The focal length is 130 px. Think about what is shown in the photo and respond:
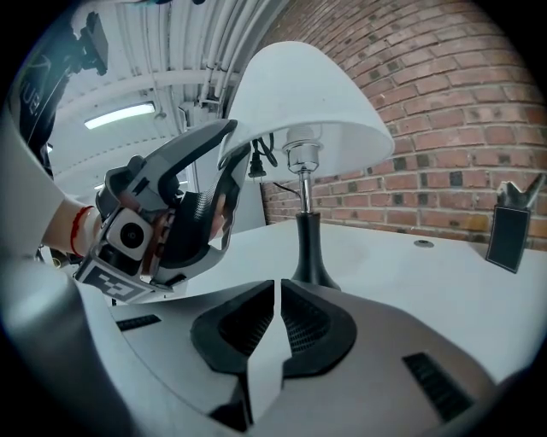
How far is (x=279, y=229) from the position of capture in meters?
0.69

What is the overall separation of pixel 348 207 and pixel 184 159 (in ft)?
1.92

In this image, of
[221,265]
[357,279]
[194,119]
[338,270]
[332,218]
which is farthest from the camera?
[194,119]

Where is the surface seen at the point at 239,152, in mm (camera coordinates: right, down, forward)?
(-34, -63, 116)

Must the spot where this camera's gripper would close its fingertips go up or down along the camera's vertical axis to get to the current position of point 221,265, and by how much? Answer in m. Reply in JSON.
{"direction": "down", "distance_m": 0.091}

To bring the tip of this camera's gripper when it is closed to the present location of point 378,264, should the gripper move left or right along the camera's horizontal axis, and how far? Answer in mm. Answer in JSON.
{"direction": "right", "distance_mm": 235}

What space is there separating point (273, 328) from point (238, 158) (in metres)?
0.21

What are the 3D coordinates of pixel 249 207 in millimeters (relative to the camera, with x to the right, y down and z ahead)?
(-203, -74, 1063)

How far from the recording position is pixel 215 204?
0.11 m

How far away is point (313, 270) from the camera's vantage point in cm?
18.0

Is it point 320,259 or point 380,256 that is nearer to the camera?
point 320,259

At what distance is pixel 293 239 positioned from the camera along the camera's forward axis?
49.3cm

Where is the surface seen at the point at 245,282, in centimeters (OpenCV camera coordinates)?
(-6.2, 14.3, 26.0)

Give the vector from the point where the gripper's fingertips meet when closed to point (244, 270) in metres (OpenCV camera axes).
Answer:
(-0.070, 0.085, 0.202)

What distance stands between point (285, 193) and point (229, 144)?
81.5 centimetres

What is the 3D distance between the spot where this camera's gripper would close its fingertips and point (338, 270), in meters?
0.21

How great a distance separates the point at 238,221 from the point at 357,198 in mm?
840

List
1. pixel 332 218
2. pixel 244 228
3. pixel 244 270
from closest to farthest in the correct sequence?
pixel 244 270 → pixel 332 218 → pixel 244 228

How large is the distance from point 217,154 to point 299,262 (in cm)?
100.7

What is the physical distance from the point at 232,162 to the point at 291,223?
2.306 ft

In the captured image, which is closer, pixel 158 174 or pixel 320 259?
pixel 158 174

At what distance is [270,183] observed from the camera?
105.5 centimetres

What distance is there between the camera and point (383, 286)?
16.5cm

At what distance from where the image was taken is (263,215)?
1134 millimetres

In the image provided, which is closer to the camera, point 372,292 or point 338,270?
point 372,292

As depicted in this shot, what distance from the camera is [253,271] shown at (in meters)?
0.30

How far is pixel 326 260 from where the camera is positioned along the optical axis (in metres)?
0.30
